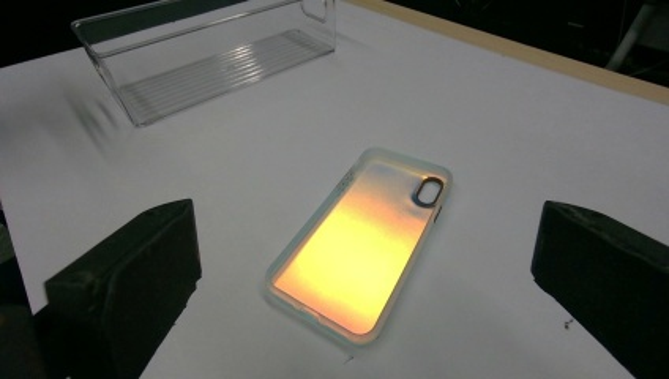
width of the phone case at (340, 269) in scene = 7 centimetres.
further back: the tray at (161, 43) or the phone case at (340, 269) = The tray.
